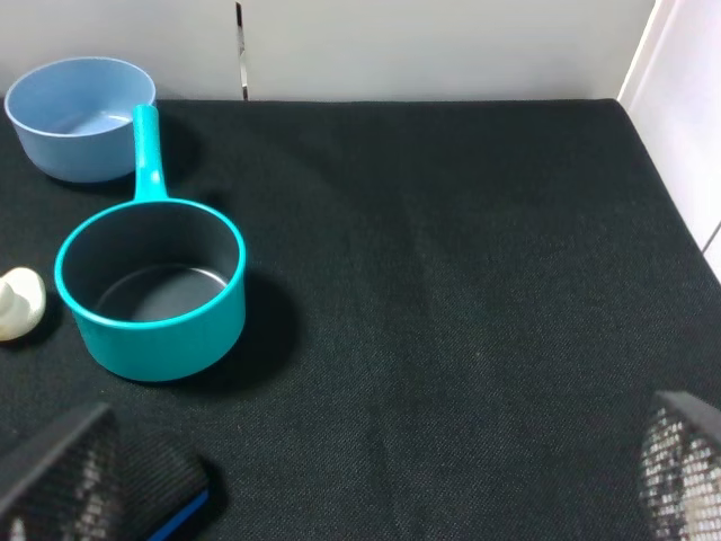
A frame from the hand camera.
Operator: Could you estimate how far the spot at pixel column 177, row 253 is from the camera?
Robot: 49.3 centimetres
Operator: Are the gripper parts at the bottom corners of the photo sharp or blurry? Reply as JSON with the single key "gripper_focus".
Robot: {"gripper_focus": "blurry"}
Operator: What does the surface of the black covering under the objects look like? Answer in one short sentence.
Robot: It has a fine, woven, fabric-like texture.
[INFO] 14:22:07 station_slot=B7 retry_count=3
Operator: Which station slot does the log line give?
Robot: Slot B7
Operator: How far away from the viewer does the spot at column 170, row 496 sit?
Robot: 35.4 centimetres
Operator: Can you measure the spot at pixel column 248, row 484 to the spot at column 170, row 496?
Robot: 5.3 centimetres
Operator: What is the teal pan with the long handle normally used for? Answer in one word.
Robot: Cooking
